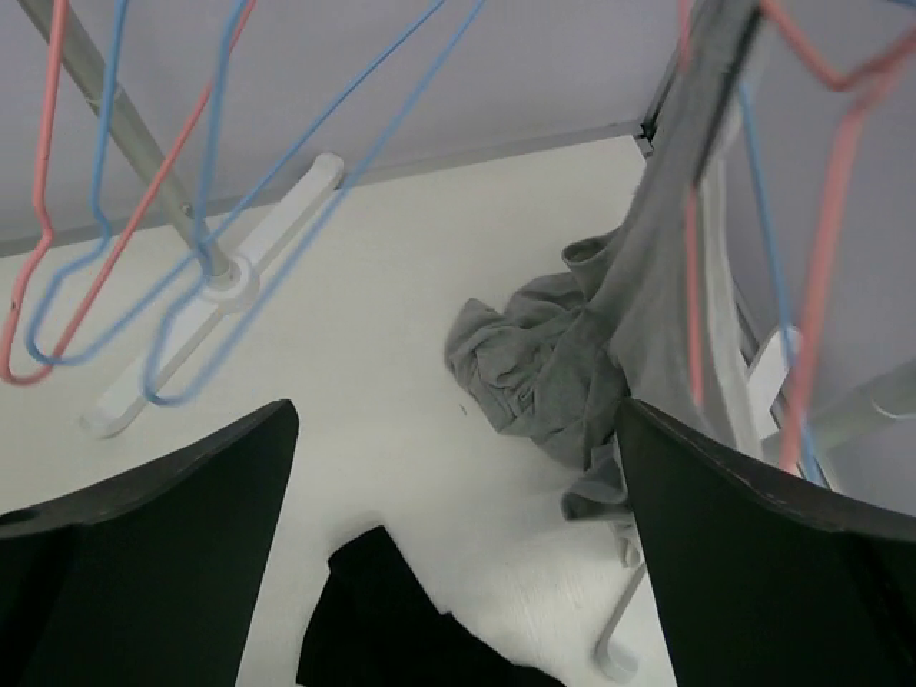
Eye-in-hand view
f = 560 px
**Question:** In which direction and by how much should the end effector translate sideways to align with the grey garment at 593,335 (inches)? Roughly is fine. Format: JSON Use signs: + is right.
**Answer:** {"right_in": 5}

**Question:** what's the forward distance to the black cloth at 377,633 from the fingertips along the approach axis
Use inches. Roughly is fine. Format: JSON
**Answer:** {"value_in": 1}

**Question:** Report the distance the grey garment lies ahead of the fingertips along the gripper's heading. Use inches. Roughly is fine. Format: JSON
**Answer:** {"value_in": 11}

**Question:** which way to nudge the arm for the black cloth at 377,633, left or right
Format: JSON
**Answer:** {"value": "left"}

